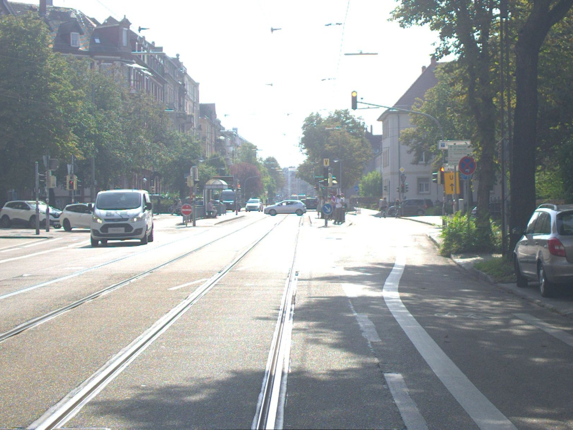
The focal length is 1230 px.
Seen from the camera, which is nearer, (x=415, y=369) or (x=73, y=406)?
(x=73, y=406)

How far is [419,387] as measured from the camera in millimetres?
10062

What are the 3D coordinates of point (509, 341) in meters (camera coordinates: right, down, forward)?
(2.50, 1.41, 13.72)

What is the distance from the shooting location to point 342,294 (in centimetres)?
1955

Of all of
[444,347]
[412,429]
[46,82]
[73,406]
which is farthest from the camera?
[46,82]

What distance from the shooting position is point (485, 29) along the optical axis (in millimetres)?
32804

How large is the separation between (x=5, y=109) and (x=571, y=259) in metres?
62.9

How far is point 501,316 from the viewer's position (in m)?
16.9

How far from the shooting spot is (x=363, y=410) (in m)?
8.89

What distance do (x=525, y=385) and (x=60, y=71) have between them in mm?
69347

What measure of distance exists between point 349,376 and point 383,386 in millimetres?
550

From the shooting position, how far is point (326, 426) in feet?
27.1

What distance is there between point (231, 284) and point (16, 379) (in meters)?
11.6

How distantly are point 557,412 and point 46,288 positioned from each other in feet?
44.6

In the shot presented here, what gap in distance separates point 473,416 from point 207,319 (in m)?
7.20

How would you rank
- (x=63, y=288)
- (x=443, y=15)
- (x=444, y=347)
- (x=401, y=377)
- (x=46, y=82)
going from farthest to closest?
(x=46, y=82)
(x=443, y=15)
(x=63, y=288)
(x=444, y=347)
(x=401, y=377)

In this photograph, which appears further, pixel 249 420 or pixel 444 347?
pixel 444 347

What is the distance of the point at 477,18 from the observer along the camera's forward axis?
1305 inches

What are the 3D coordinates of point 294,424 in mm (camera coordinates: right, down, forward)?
(57, 1420, 8403)

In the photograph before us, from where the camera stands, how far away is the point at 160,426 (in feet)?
27.0

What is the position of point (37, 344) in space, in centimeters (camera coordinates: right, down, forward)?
(-260, 134, 1283)

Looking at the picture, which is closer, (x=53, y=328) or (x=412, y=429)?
(x=412, y=429)

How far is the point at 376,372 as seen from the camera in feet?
35.6
